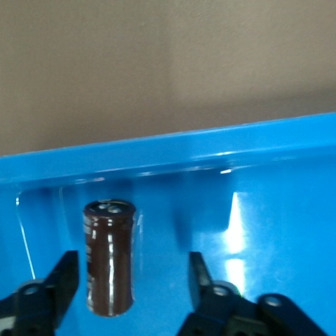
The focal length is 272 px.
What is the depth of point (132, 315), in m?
0.183
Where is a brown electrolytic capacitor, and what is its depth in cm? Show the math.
Position in the image: (109, 255)
Edges: (109, 199), (109, 316)
Apparent size = 316 − 199 = 117 px
Actual size ≈ 6.7 cm
Distance = focal length × actual size / apparent size = 272 × 6.7 / 117 = 15.6 cm
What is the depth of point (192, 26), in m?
0.147
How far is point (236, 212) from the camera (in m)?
0.160
